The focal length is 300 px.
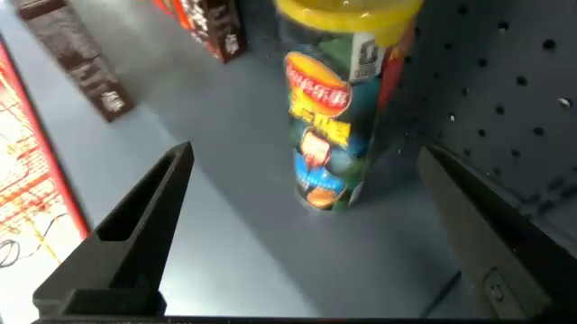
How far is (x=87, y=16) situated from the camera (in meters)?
0.562

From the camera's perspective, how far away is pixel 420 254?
0.285m

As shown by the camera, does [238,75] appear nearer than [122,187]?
No

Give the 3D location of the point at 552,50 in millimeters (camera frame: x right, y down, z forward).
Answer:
(143, -59, 160)

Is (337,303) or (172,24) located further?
(172,24)

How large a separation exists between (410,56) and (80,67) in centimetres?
32.9

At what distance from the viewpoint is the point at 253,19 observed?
0.379 m

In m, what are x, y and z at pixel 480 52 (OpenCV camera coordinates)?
(0.122, -0.068, 0.187)

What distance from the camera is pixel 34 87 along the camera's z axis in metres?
0.455

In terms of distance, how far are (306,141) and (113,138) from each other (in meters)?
0.291

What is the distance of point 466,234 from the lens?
9.1 cm

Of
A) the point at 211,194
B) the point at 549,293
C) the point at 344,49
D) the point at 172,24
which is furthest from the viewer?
the point at 172,24

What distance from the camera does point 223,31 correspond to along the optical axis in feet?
1.262

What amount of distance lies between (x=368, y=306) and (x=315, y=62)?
0.215m

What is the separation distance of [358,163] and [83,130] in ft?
1.203

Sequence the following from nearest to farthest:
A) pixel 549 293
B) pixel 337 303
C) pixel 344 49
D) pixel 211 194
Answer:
pixel 549 293 → pixel 344 49 → pixel 337 303 → pixel 211 194

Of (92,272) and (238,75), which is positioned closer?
(92,272)

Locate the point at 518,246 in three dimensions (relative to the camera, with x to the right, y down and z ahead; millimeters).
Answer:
(59, 22, 75)

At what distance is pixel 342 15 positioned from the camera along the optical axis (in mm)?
136

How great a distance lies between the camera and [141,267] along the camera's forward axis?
0.256 ft

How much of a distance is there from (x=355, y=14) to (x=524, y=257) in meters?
0.113

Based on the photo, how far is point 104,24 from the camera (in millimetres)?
544

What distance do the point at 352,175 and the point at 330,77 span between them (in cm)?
10.5
